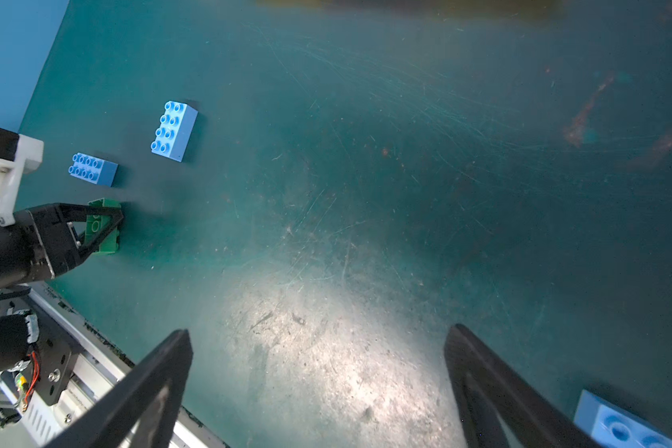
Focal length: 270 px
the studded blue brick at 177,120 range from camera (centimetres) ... 32.0
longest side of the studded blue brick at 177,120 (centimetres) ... 6.3
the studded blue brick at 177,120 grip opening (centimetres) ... 3.7
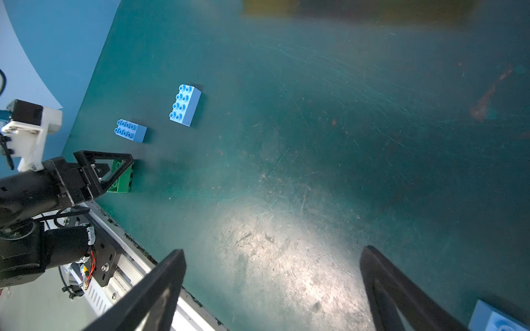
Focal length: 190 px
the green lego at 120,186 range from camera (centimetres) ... 34.9
